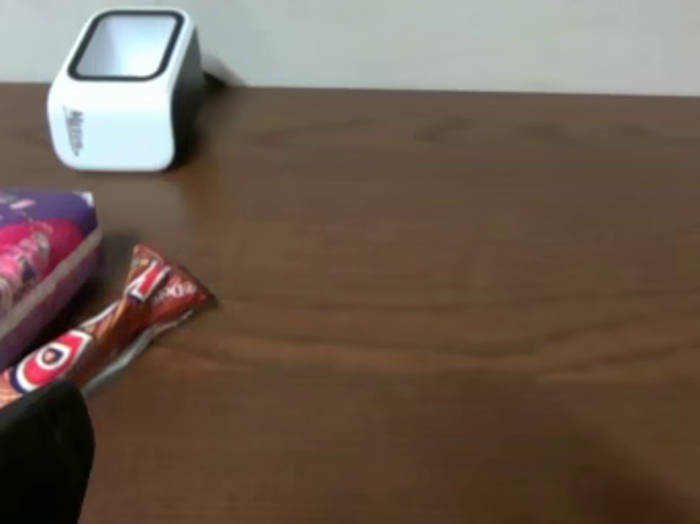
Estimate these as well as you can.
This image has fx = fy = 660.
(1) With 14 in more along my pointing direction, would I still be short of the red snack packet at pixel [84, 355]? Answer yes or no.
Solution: No
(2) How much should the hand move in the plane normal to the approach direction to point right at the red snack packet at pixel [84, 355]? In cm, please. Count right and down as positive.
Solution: -14.5, 11.8
